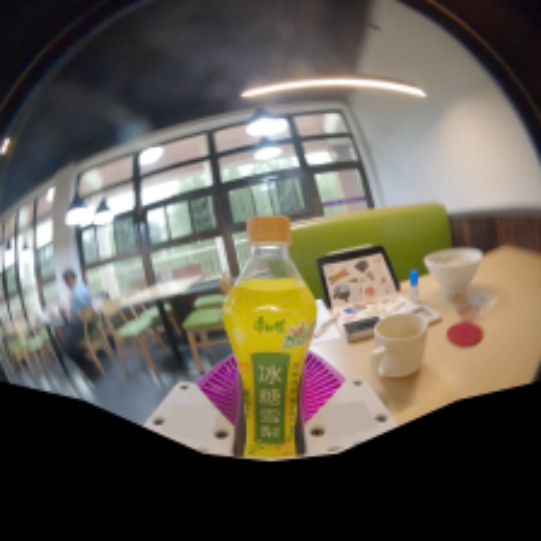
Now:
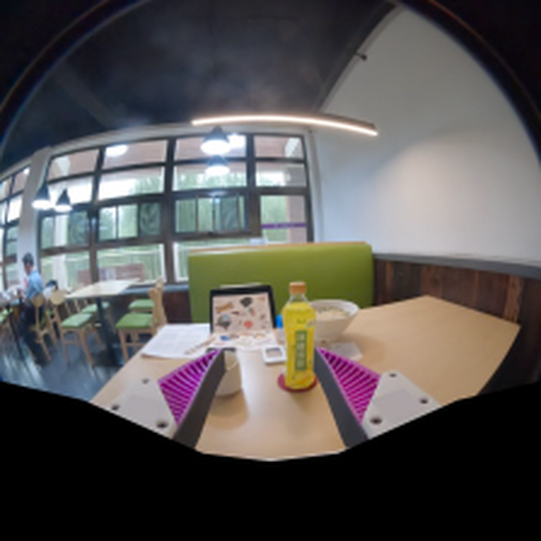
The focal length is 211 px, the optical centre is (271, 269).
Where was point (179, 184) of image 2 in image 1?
[229, 175]
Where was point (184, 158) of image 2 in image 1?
[228, 148]
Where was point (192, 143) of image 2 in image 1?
[231, 134]
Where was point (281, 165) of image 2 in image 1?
[325, 143]
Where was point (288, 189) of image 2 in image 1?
[340, 164]
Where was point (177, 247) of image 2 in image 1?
[237, 238]
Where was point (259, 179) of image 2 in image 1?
[309, 159]
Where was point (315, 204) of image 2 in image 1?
[370, 175]
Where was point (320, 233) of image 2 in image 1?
[380, 203]
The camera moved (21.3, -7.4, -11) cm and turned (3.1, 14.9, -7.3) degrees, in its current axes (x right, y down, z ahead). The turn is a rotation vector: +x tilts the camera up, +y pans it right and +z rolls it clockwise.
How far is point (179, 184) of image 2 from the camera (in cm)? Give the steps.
In image 1: (229, 175)
Lens distortion: too large to triangulate
Depth ≈ 286.1 cm
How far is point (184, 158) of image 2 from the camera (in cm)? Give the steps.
In image 1: (228, 148)
Lens distortion: too large to triangulate
Depth ≈ 280.8 cm
